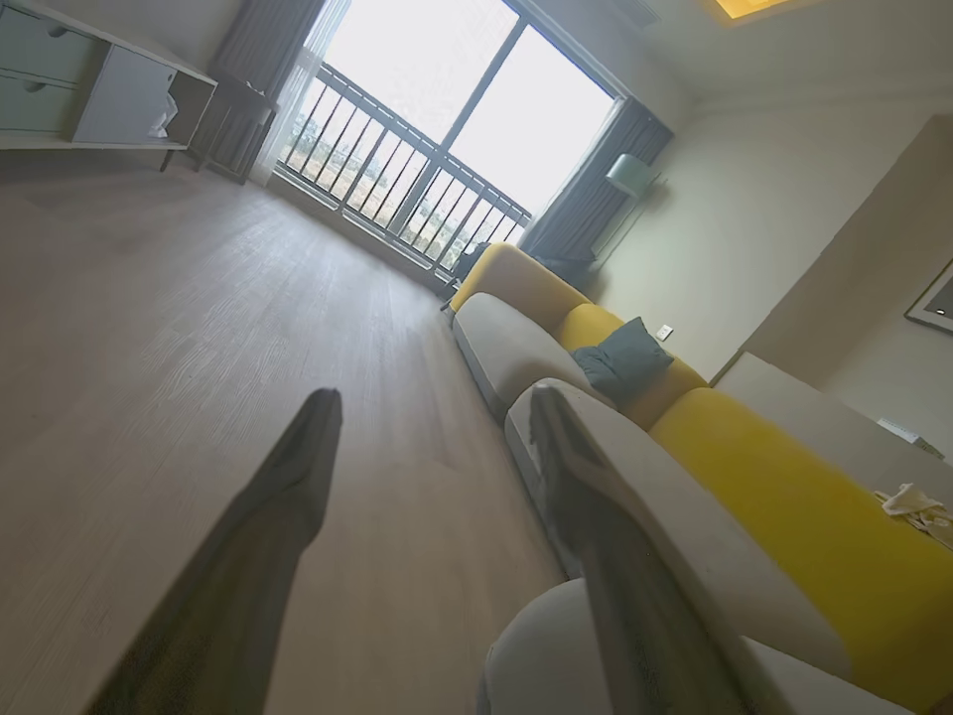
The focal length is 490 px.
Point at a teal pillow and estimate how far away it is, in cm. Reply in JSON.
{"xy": [622, 363], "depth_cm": 200.5}
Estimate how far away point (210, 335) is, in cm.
126.6
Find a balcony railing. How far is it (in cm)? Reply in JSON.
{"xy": [361, 160], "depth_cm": 330.5}
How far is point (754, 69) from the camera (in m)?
2.662
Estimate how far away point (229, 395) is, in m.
1.098
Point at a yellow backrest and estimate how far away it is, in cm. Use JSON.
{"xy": [913, 609], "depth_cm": 100.4}
